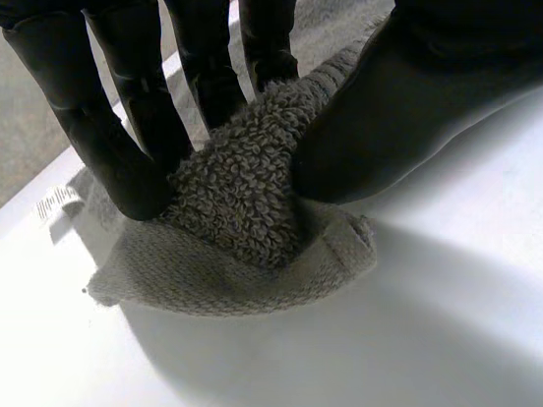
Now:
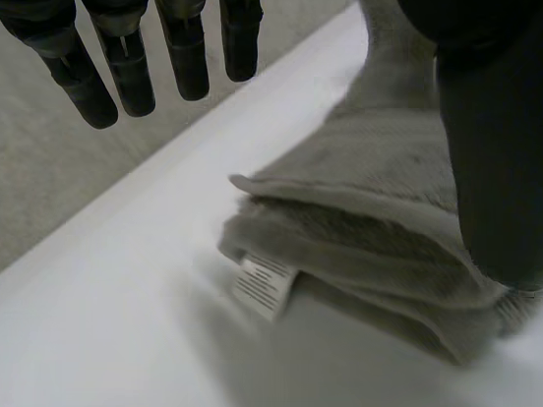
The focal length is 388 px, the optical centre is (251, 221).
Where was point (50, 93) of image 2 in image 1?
out of view
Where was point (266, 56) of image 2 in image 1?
out of view
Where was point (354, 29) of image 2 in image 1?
out of view
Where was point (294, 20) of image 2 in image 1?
out of view
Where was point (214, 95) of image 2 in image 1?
out of view
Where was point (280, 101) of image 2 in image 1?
out of view
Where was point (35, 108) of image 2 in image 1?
out of view
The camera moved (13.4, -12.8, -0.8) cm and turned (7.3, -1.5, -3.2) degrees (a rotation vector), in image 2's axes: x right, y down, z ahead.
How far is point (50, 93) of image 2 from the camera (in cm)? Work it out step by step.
Match in image 1: out of view, so can't triangulate
Depth ≈ 58.5 cm
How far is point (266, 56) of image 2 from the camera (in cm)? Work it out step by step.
Match in image 1: out of view, so can't triangulate
Depth ≈ 74.5 cm
